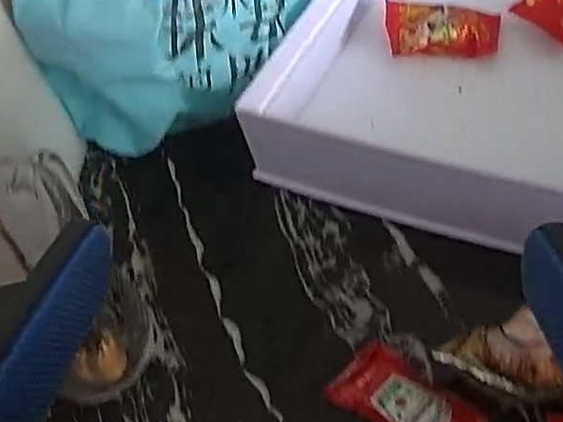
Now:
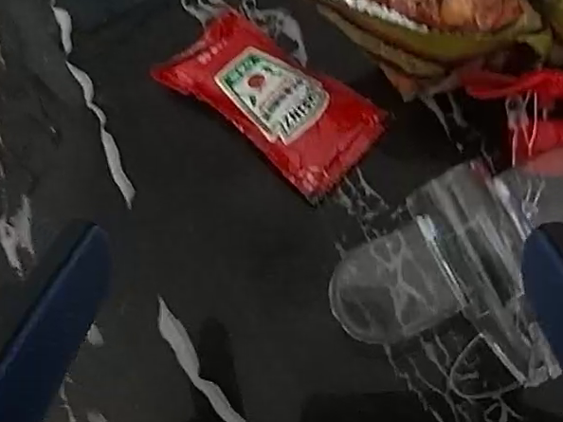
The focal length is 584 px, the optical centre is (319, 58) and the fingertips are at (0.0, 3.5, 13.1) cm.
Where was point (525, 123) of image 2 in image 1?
out of view
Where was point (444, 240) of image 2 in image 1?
out of view
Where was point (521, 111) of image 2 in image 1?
out of view
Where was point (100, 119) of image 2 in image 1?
[279, 419]
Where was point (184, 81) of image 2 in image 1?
[346, 399]
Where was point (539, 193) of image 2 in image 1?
out of view
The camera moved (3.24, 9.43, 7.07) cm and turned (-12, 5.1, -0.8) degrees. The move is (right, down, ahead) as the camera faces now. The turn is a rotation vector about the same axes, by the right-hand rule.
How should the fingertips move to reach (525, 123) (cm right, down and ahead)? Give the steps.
Same point in image 1: out of view, so can't triangulate
Depth by eye ≈ 14.7 cm
Right of the camera ≈ 5.5 cm
Down from the camera ≈ 1.7 cm
Offset = (right, down, depth) - fingertips = (5.5, 1.7, 14.7) - (0.0, 3.5, 13.1) = (5.5, -1.8, 1.6) cm
Would the fingertips close on that exact spot? no
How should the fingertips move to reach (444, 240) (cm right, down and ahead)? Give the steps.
Same point in image 1: out of view, so can't triangulate
Depth by eye ≈ 13.4 cm
Right of the camera ≈ 3.0 cm
Down from the camera ≈ 4.4 cm
Offset = (right, down, depth) - fingertips = (3.0, 4.4, 13.4) - (0.0, 3.5, 13.1) = (3.0, 0.9, 0.3) cm
Would the fingertips close on that exact spot? maybe
